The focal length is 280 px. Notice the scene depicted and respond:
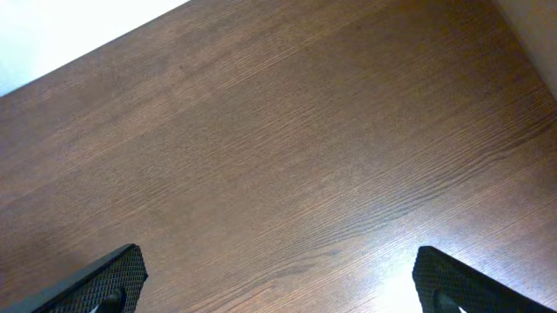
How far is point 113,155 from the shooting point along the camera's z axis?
397 millimetres

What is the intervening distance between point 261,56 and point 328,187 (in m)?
0.209

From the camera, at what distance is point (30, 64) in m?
0.380

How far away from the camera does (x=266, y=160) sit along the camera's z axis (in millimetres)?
393

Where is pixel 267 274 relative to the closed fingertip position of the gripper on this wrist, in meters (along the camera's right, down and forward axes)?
(-0.011, 0.125, 0.283)

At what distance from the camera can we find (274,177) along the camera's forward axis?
1.280 feet

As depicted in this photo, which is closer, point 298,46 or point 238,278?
point 238,278

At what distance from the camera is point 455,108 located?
0.395 m

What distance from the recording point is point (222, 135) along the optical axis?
0.397m

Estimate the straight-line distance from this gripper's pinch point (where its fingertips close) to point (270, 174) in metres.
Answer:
0.296

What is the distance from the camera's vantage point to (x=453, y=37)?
0.405 m

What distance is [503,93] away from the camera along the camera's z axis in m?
0.396

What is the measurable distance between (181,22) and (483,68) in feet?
1.452

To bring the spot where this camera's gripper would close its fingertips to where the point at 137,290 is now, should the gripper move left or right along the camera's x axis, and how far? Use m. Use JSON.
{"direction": "left", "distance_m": 0.046}

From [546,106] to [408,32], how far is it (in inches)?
8.55

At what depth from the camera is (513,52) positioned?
0.402 m

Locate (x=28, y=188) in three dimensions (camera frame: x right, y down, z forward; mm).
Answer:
(-349, 46, 394)

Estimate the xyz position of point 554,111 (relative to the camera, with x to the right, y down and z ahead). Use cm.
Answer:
(39.0, -6.1, 39.2)

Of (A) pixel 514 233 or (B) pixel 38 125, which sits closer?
(A) pixel 514 233

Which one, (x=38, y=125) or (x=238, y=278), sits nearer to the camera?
(x=238, y=278)

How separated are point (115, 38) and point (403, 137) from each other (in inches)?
17.31

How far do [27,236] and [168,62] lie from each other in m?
0.313

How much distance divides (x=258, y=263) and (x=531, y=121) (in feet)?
1.404

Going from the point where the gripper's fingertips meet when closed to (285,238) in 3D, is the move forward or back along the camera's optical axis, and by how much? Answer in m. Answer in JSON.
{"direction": "forward", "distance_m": 0.287}

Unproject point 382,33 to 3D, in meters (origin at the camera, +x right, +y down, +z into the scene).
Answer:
(0.155, -0.178, 0.408)
